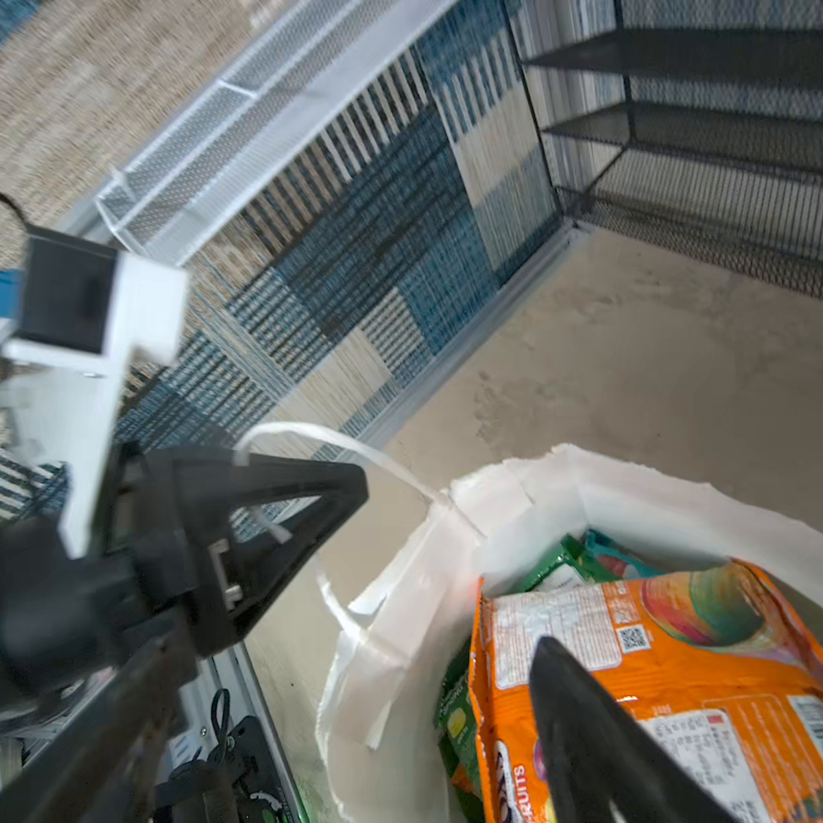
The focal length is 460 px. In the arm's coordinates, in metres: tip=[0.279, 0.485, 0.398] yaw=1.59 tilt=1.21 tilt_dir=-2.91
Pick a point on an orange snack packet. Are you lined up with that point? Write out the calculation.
Orange snack packet: pixel (699, 649)
Where the gripper would land, going straight down: (585, 769)
Offset right in the picture ≈ 0.082 m
Offset up in the picture ≈ 0.029 m
Picture right, in the arm's axes = (cos(yaw), sin(yaw)) = (cos(1.59), sin(1.59)) = (-0.019, 1.000)
Picture up, in the arm's axes = (-sin(yaw), cos(yaw)) = (-1.000, -0.019)
Move = offset right × picture right + offset up × picture up = 0.082 × (-0.019, 1.000) + 0.029 × (-1.000, -0.019) = (-0.031, 0.081) m
Goal = tip + move = (0.279, 0.485) + (-0.031, 0.081) = (0.248, 0.566) m
Distance to move = √((-0.031)² + 0.081²) = 0.087 m
Lined up (within 0.02 m)? 0.087 ≥ 0.02, so no
